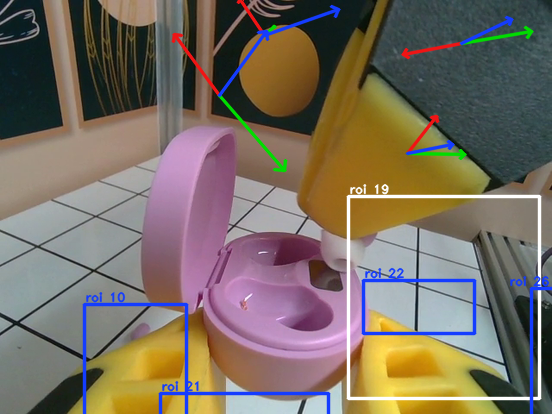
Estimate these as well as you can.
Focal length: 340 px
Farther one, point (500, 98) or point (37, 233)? The farther one is point (37, 233).
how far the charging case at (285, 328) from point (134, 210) Straight line: 56.6 centimetres.
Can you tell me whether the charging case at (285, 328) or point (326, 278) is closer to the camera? I'd say the charging case at (285, 328).
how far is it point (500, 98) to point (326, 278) Roughly 5.5 centimetres in a straight line.
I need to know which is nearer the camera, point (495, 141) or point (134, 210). Going with point (495, 141).
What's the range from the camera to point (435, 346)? Somewhere near 7.0 centimetres.
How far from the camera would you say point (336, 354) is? Looks like 6.6 centimetres.
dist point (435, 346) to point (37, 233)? 56.3 centimetres
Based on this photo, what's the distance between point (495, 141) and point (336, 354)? Around 5.1 centimetres.
